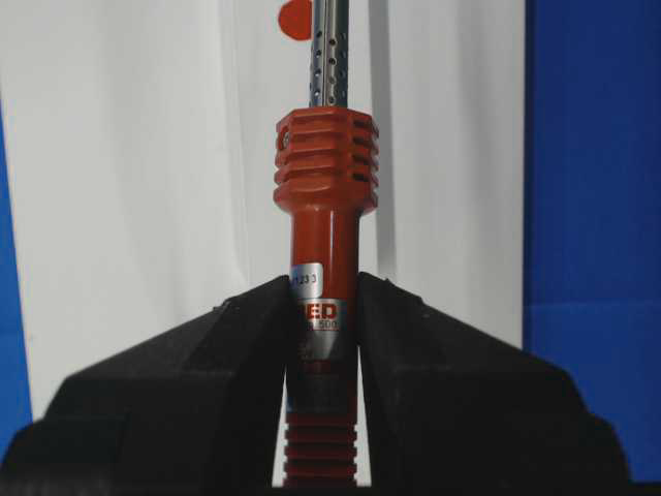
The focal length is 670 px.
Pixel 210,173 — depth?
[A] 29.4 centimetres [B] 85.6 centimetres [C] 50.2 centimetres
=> [A] 29.4 centimetres
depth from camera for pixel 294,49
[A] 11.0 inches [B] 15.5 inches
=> [A] 11.0 inches
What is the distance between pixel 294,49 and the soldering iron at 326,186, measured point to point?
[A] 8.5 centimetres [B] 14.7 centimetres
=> [B] 14.7 centimetres
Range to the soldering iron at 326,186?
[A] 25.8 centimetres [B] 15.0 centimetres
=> [B] 15.0 centimetres
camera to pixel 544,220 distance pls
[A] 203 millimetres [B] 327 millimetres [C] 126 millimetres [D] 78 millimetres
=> [B] 327 millimetres
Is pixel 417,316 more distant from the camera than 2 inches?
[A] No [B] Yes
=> [B] Yes
